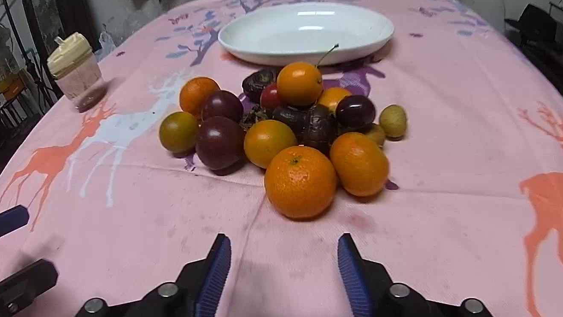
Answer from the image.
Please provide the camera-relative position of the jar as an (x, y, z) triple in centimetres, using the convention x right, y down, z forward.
(-32.9, -16.6, 28.4)
